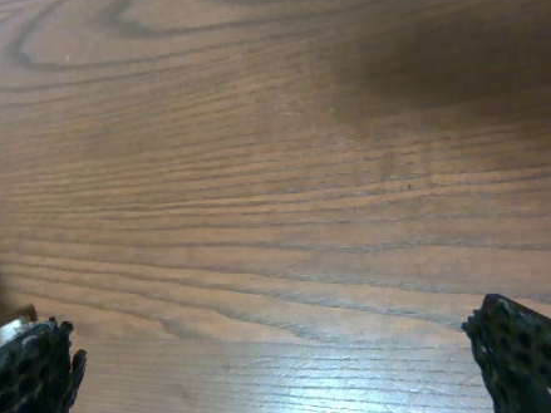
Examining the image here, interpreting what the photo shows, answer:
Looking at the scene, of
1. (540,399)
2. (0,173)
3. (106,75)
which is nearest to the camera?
(540,399)

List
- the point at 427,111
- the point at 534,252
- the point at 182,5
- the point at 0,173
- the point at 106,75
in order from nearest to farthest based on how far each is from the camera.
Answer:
1. the point at 534,252
2. the point at 427,111
3. the point at 182,5
4. the point at 106,75
5. the point at 0,173

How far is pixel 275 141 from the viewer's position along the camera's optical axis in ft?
0.855

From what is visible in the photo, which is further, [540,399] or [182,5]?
[182,5]

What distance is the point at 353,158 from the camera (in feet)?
0.799

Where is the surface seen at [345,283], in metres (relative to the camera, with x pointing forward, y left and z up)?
(0.240, -0.041, -0.044)

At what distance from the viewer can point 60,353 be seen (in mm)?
95

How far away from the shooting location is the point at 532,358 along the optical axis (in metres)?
0.074

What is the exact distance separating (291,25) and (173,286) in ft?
0.628

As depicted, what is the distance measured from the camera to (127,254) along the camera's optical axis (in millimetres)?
294

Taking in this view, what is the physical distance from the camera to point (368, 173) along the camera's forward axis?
0.240m

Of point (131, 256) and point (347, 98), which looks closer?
point (347, 98)

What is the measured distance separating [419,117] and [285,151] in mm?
81

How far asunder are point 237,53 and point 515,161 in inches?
7.09

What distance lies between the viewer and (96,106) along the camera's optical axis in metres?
0.314

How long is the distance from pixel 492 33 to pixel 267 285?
19.1 centimetres

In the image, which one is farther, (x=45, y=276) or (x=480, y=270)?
(x=45, y=276)

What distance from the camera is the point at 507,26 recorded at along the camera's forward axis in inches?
8.66

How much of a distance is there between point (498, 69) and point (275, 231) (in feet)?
0.503

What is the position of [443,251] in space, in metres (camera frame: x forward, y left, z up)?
(0.224, -0.090, -0.024)

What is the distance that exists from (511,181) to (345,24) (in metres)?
0.131

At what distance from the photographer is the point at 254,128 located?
0.874ft

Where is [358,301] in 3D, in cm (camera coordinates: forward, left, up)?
(23.7, -4.7, -5.5)
